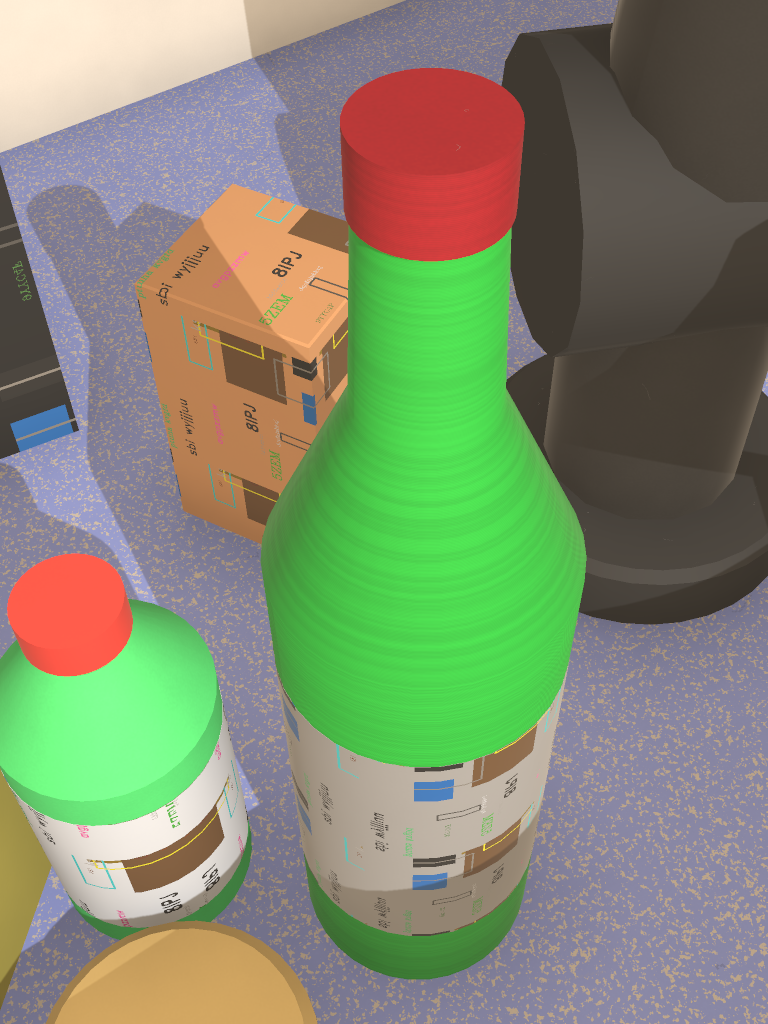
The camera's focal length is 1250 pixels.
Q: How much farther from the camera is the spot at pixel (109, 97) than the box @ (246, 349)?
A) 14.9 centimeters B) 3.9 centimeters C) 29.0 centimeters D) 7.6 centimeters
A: C) 29.0 centimeters
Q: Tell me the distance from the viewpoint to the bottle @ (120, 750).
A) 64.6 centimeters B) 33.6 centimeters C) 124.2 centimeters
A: B) 33.6 centimeters
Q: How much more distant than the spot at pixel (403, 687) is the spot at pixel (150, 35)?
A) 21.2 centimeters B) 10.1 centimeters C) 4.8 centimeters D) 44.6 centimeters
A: D) 44.6 centimeters
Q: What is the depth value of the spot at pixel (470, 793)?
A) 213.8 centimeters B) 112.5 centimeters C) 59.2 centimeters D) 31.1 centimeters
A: D) 31.1 centimeters
